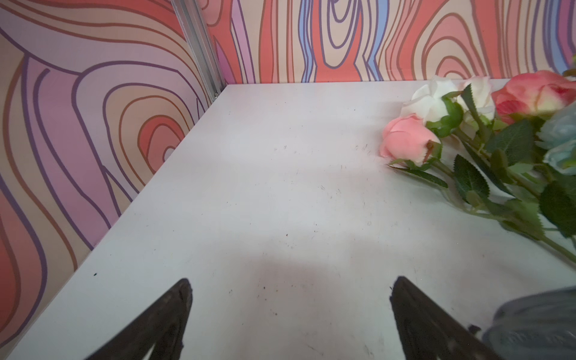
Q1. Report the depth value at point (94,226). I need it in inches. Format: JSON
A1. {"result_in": 10.5}

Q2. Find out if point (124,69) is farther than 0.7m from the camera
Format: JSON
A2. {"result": false}

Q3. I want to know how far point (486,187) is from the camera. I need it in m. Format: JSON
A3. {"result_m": 0.180}

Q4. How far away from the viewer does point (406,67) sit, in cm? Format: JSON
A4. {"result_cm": 37.9}

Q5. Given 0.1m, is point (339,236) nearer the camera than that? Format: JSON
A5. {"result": false}

